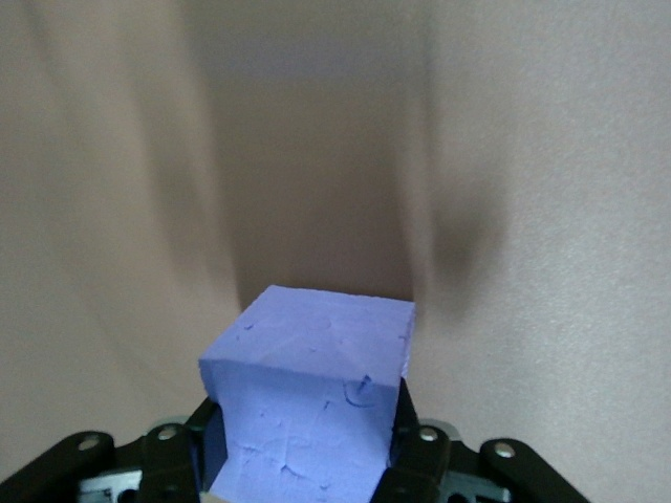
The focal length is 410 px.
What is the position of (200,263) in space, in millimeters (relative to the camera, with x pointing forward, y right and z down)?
(190, -65, 4)

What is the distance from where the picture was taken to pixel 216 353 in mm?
125

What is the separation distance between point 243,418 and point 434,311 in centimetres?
8.2

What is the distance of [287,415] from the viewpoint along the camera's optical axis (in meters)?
0.122

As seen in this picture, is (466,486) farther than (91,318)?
No

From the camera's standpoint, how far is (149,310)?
0.689 feet

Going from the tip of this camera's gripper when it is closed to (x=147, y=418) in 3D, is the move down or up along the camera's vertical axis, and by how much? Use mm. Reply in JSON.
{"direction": "down", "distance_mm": 34}

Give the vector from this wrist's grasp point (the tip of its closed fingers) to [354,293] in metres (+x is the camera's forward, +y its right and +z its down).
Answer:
(0.007, 0.017, -0.046)

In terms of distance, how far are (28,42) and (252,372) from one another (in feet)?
0.589

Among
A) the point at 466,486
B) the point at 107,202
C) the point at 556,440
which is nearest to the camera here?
the point at 466,486

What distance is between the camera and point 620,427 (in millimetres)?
155

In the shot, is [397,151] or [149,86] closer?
[397,151]

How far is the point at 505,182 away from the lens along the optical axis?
0.140 metres

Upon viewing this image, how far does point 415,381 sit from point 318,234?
7.7 cm

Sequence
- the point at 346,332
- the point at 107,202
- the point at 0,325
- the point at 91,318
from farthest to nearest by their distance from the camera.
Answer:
1. the point at 0,325
2. the point at 91,318
3. the point at 107,202
4. the point at 346,332

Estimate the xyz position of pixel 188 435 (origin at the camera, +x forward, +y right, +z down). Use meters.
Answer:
(0.113, -0.042, 0.050)

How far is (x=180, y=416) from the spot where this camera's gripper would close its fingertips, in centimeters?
10.7

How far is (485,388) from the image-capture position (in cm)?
16.7

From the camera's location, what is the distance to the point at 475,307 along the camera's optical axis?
6.19 inches

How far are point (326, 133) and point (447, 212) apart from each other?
54 mm

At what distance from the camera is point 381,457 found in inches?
4.65

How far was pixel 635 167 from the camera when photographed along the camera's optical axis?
0.127 metres

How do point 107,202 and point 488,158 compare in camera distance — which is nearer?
point 488,158

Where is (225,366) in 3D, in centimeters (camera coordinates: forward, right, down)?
(12.2, -3.4, 3.3)

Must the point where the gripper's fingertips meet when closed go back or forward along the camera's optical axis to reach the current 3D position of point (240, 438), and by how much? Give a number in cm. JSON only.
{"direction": "back", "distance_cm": 3.5}

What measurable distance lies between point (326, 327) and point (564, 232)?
8.8 centimetres

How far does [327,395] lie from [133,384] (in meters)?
0.167
